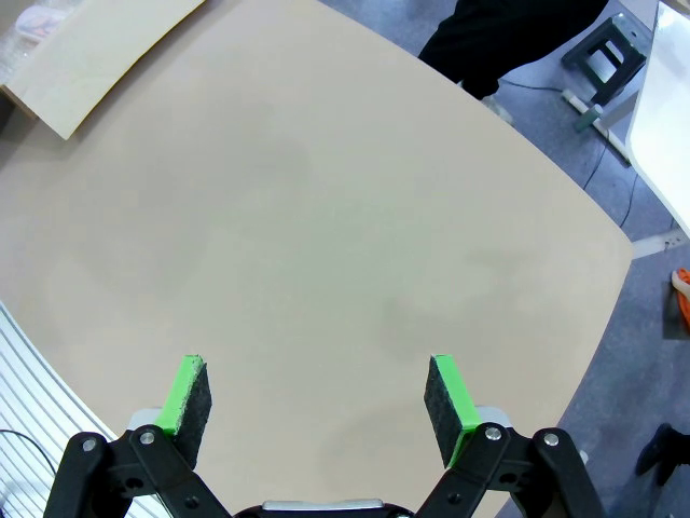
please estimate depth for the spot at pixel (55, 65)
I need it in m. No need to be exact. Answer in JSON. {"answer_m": 0.35}
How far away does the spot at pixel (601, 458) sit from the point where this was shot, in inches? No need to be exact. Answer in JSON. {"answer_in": 51}
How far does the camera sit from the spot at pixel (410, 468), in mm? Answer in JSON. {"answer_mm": 380}
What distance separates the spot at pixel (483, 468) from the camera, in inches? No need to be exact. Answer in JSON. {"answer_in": 3}
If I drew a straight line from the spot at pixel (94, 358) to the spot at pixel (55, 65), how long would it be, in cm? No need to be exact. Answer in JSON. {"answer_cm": 37}
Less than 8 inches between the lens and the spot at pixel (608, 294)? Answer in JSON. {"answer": false}
